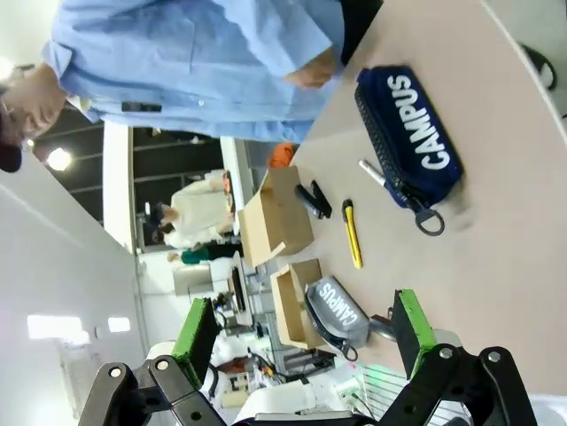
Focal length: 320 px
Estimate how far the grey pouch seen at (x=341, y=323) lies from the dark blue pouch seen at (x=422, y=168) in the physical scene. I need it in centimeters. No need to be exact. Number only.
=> 42
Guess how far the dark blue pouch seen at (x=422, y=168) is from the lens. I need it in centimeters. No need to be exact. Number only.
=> 36
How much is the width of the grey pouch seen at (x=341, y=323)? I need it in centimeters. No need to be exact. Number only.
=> 11
